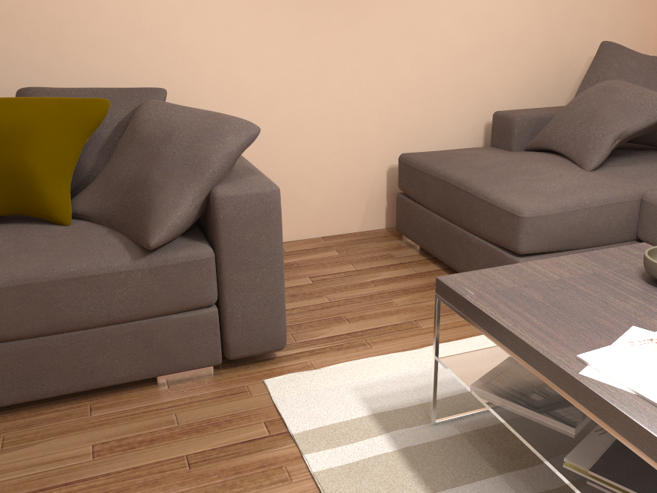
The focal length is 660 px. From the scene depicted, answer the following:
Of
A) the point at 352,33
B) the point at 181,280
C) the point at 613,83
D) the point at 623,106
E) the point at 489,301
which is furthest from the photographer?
the point at 352,33

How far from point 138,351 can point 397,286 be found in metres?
1.46

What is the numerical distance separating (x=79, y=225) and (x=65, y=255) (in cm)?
29

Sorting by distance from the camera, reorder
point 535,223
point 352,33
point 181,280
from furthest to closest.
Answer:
point 352,33
point 535,223
point 181,280

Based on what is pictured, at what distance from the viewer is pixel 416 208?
12.6 ft

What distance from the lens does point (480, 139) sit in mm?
4402

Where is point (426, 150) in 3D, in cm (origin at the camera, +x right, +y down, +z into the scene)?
(64, -63, 428)

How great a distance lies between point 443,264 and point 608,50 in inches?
65.0

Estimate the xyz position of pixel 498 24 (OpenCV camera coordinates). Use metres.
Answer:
(1.08, -1.41, 4.18)

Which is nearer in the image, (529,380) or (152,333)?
(529,380)

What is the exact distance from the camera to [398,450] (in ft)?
7.08

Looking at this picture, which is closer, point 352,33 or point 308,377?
point 308,377

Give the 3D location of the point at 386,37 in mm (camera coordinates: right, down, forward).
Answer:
(346, -1250, 3948)

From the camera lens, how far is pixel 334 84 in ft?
12.9

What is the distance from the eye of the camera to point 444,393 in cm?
247

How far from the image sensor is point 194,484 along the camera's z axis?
2040 mm

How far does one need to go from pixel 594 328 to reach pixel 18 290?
1.83m

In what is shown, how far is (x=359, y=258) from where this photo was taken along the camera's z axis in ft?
12.6

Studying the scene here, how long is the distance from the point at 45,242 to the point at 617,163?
2.78m

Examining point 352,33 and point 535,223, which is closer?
point 535,223

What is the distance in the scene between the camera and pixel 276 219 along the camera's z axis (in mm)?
2506

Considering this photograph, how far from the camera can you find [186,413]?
2.40 m

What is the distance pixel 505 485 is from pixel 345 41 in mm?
2719
